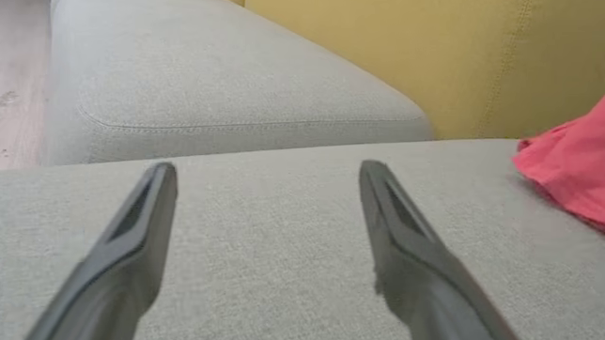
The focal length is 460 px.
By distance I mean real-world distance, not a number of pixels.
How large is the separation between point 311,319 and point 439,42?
686 mm

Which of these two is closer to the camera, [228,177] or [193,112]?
[228,177]

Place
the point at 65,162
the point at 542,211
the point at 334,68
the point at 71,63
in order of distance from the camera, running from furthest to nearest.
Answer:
the point at 334,68 → the point at 71,63 → the point at 65,162 → the point at 542,211

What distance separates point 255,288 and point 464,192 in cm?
21.9

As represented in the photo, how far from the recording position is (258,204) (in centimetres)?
31.1

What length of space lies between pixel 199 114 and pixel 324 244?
1.079 ft

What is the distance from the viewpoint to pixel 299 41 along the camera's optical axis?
99.7cm

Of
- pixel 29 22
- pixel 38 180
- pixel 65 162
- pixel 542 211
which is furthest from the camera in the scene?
pixel 29 22

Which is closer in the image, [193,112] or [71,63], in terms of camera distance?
[193,112]

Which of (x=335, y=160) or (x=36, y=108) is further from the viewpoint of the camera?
(x=36, y=108)

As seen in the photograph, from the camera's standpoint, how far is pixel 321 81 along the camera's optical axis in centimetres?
72.3

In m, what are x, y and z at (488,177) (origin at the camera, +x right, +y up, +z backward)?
(0.167, -0.006, -0.427)

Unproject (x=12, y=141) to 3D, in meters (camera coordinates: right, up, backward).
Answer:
(-0.733, 0.071, -1.095)

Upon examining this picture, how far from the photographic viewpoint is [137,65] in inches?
25.23

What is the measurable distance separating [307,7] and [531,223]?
0.963 meters

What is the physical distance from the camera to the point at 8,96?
132.1cm

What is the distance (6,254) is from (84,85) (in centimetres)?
41.8

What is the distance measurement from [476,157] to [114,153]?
0.389 m

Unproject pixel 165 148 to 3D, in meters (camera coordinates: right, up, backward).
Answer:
(-0.158, 0.024, -0.519)

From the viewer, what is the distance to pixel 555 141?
1.381 ft

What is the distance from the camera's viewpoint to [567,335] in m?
0.247

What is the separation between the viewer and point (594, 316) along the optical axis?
0.266 m

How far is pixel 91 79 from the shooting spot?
0.598m
